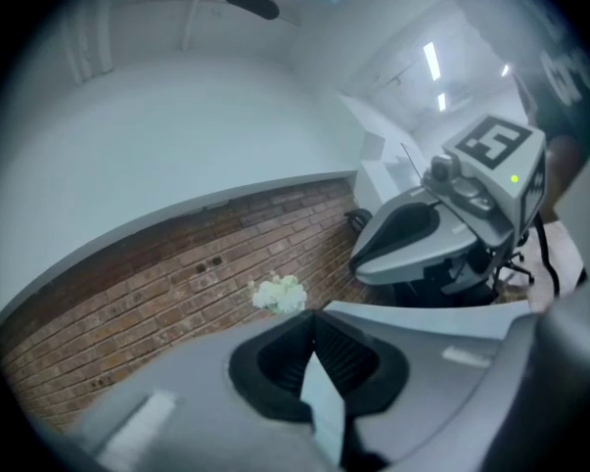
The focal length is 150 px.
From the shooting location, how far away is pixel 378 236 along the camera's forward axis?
124mm

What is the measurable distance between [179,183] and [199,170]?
91mm

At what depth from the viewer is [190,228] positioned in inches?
22.02

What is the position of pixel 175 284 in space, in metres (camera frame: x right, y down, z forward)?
(-0.471, 0.187, 0.481)

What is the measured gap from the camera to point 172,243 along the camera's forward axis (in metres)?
0.51

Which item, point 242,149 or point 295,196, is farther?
point 295,196

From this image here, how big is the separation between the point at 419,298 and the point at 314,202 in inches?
32.34

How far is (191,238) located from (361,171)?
3.756 ft

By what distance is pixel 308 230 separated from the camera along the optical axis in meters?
0.83

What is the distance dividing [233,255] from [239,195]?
0.884 ft

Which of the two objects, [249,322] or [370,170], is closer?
[249,322]

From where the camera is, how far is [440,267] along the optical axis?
0.08 m

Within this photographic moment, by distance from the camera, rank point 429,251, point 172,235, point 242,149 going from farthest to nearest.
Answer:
1. point 242,149
2. point 172,235
3. point 429,251

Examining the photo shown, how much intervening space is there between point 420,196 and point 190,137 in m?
0.81

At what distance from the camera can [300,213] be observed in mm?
835

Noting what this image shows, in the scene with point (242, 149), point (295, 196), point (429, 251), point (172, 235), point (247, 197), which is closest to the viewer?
point (429, 251)

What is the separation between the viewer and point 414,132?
303.4 cm

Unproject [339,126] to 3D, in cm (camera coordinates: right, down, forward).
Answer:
(32.3, -83.7, 94.6)

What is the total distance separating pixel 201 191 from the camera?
49.2 cm

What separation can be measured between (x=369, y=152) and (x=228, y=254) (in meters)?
1.20

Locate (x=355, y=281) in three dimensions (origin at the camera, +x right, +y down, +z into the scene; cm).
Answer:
(39.6, 30.0, 89.2)

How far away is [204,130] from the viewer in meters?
0.54
